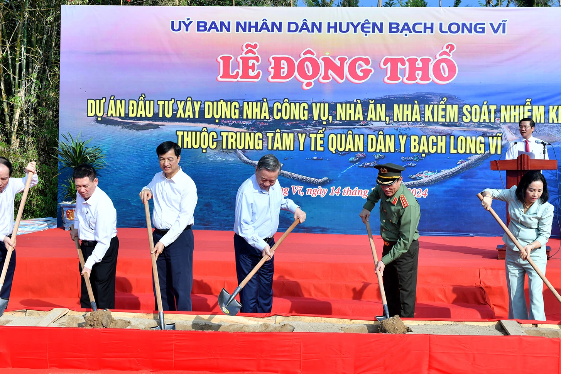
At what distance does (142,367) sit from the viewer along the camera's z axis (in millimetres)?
3312

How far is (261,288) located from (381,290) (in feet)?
3.11

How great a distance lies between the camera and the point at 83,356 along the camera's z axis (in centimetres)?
332

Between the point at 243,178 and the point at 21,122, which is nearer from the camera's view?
the point at 243,178

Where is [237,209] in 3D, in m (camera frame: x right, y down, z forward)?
(-0.30, 0.16, 3.95)

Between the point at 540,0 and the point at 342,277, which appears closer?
the point at 342,277

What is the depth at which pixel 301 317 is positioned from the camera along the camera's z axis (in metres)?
3.68

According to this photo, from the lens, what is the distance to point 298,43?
7330 mm

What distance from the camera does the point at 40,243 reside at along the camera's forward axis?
638cm

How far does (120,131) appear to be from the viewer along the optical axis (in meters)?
7.63

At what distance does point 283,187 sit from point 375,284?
104 inches

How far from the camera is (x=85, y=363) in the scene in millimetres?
3327

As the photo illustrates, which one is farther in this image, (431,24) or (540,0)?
(540,0)

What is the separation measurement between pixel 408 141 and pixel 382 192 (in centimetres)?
336

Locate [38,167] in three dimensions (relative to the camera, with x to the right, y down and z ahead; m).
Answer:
(-3.89, -0.31, 9.03)

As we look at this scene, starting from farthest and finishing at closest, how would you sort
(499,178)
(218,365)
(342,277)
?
1. (499,178)
2. (342,277)
3. (218,365)

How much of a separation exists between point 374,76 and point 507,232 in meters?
3.99

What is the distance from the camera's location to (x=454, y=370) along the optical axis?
3.13m

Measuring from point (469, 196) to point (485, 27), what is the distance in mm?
2212

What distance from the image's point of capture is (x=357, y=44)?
7.24 meters

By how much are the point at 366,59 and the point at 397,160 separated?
4.63 feet

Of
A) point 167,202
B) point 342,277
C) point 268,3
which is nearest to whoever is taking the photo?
point 167,202

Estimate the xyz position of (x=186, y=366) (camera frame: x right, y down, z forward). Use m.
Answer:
(-0.55, 1.06, 3.26)
